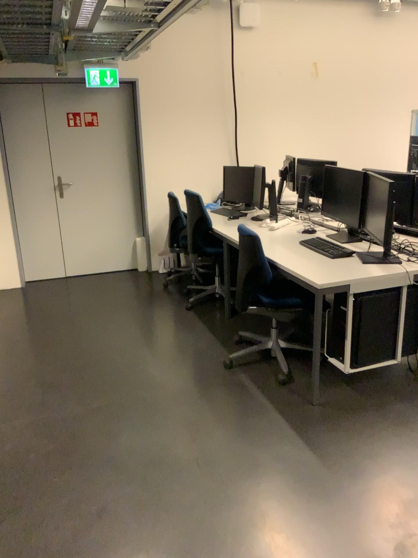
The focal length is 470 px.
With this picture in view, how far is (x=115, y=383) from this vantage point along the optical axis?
9.62 feet

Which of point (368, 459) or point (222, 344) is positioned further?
point (222, 344)

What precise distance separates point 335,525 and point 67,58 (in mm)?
3757

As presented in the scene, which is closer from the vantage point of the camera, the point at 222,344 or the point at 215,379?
the point at 215,379

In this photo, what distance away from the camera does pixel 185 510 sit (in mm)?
1937

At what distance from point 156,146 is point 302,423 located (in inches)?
134

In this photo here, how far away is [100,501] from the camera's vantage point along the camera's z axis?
2.00 metres

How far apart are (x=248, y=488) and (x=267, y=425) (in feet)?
1.58

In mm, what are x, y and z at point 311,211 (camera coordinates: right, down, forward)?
(964, -573, 4355)

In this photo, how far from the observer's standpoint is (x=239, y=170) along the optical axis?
182 inches

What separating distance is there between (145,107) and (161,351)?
2.68m

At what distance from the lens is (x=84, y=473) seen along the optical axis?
2162 mm

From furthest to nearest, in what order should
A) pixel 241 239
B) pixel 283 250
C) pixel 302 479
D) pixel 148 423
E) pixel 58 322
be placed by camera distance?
pixel 58 322
pixel 283 250
pixel 241 239
pixel 148 423
pixel 302 479

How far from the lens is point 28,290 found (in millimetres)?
4723

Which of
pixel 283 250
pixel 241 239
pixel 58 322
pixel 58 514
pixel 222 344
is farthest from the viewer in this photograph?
pixel 58 322

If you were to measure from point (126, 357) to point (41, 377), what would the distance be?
0.57 meters

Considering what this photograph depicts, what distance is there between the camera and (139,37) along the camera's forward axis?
3.33 meters

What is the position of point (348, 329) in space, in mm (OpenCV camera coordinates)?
(780, 312, 2592)

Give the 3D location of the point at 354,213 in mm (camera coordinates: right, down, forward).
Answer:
(969, -391, 3078)

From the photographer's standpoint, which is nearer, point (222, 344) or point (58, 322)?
point (222, 344)

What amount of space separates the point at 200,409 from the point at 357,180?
1749mm

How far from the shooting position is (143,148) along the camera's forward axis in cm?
487

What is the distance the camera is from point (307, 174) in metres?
4.52
